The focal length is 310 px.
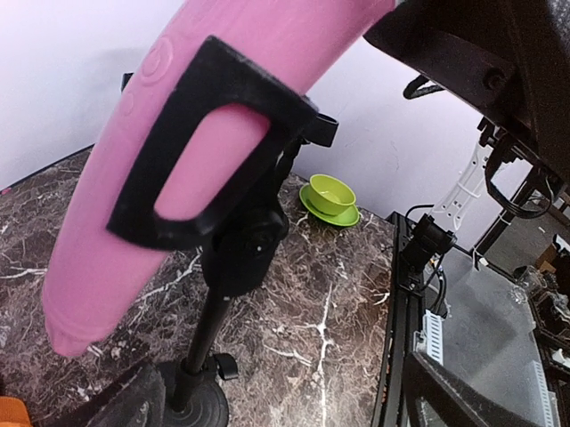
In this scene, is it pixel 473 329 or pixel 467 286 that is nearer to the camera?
pixel 473 329

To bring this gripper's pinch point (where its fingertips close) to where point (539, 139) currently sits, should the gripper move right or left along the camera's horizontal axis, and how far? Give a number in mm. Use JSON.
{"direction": "right", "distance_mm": 78}

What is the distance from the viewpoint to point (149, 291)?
0.387 meters

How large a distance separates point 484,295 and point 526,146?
2.514 feet

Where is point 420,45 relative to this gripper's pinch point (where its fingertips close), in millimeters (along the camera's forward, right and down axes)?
(4, 53, -119)

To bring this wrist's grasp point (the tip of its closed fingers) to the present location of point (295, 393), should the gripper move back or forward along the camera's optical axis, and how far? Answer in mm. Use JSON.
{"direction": "forward", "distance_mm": 248}

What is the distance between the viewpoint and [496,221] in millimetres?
715

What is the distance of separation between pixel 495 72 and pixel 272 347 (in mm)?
392

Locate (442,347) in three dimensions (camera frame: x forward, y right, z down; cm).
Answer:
(47.1, 30.2, 24.4)

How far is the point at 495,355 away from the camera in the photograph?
49.1cm

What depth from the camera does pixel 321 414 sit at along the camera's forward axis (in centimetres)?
32.6

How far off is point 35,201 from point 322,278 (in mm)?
530

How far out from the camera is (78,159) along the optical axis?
54.2 centimetres

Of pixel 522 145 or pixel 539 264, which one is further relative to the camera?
pixel 539 264

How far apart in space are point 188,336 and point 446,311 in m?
0.510

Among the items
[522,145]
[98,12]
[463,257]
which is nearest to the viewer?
[522,145]

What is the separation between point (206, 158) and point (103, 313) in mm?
56

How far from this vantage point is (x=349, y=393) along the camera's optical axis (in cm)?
36.0

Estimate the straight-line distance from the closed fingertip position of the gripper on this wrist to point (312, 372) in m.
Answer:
0.324

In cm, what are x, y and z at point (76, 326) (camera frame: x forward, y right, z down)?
(7.6, -6.2, 3.5)

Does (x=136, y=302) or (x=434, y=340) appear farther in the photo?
(x=434, y=340)

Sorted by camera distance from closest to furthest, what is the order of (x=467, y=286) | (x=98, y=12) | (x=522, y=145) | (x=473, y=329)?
(x=522, y=145) → (x=98, y=12) → (x=473, y=329) → (x=467, y=286)

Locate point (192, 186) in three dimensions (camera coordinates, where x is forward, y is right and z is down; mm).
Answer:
(61, -18, -6)

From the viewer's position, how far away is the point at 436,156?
710 millimetres

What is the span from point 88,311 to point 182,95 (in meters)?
0.066

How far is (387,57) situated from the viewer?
0.638m

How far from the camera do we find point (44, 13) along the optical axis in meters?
0.327
